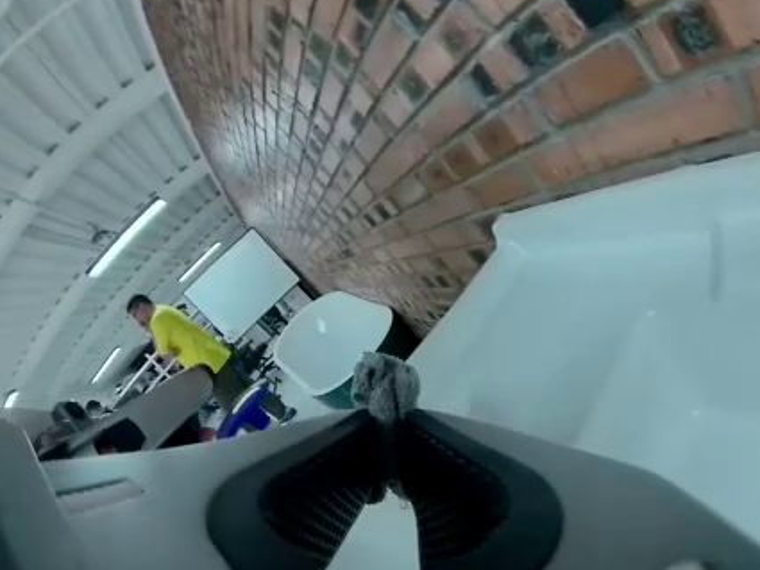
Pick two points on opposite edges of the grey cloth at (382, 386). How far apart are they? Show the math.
Physical size ≈ 2.9 cm
Opposite edges: (354, 372), (415, 403)
Size in the image = √((415 − 354)² + (403 − 372)²) = 68 px
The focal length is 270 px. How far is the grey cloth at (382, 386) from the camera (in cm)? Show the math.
Distance = focal length × physical size ÷ size in the image = 270 × 2.9 ÷ 68 = 11.5 cm
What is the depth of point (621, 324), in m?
0.19
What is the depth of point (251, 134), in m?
0.89
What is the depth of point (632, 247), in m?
0.22
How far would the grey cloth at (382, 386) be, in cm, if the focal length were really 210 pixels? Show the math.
Distance = focal length × physical size ÷ size in the image = 210 × 2.9 ÷ 68 = 9.0 cm
